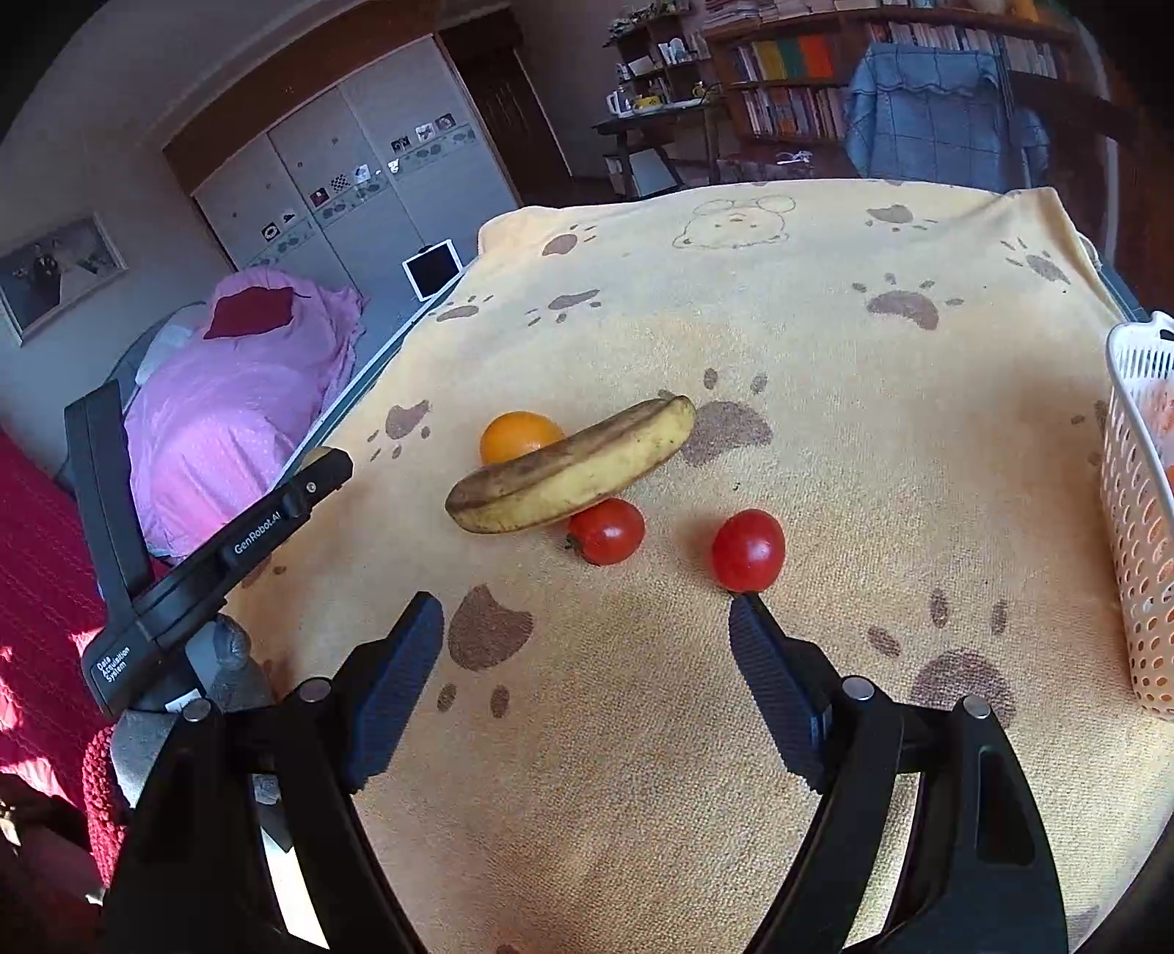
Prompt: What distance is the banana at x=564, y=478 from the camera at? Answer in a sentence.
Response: The camera is separated from the banana at x=564, y=478 by 0.160 m.

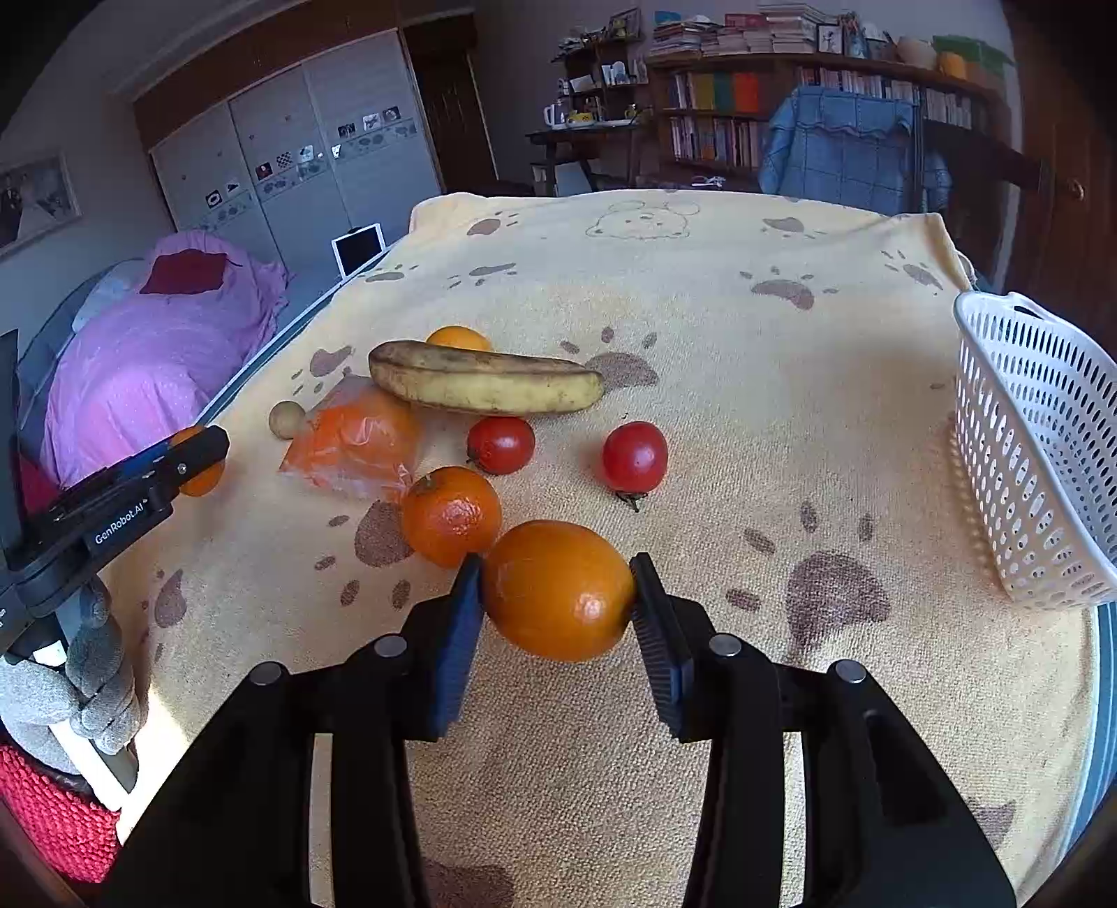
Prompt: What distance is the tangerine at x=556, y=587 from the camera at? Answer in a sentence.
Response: The camera is separated from the tangerine at x=556, y=587 by 0.096 m.

